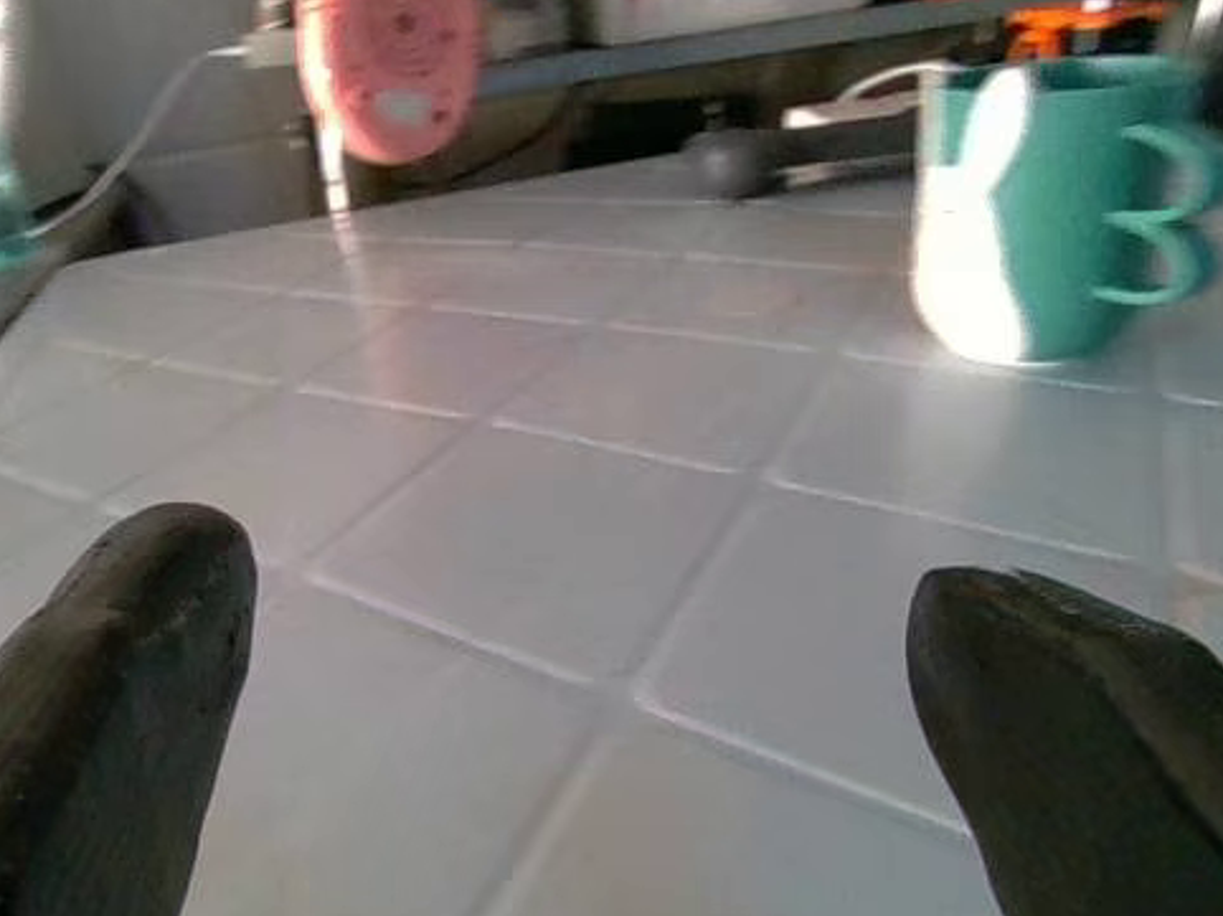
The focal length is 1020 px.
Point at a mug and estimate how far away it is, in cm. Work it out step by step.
Location: (1066, 171)
Opposite edges: (917, 209), (1206, 209)
Apparent size = 1206 - 917 = 289 px
True size ≈ 9.2 cm
Depth = focal length × true size / apparent size = 1020 × 9.2 / 289 = 32.5 cm
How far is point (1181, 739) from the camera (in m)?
0.07
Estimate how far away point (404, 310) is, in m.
0.52
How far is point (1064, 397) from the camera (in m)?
0.34
